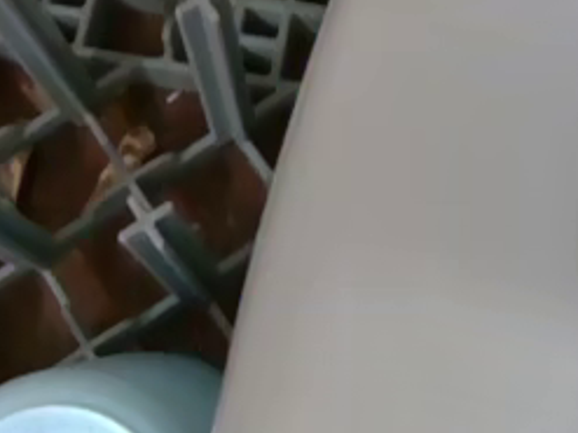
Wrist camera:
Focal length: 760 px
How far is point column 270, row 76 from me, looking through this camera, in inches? 10.1
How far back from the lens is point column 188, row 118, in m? 0.263
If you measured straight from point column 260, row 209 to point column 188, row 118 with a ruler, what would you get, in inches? 1.7
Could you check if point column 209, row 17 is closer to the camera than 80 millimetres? no
